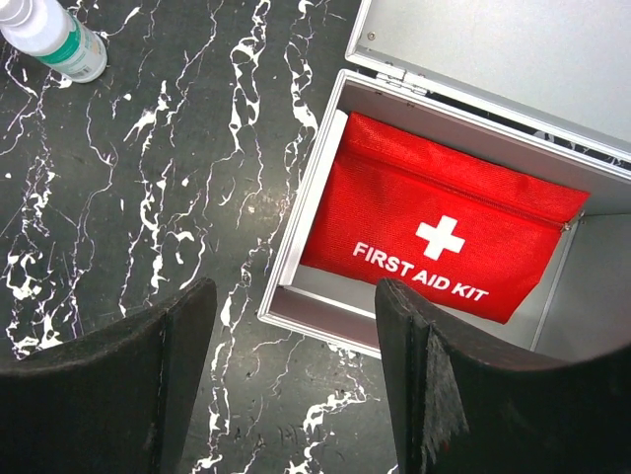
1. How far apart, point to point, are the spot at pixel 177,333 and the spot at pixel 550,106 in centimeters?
The distance from the spot at pixel 177,333 to the spot at pixel 550,106 is 27.1 cm.
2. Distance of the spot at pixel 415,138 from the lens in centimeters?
Along the camera's viewing axis, the spot at pixel 415,138 is 28.4 cm out.
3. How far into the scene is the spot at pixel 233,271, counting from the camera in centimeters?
Looking through the camera, the spot at pixel 233,271 is about 34.9 cm away.
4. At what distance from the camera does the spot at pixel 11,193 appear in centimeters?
In this image, the depth of the spot at pixel 11,193 is roughly 33.9 cm.
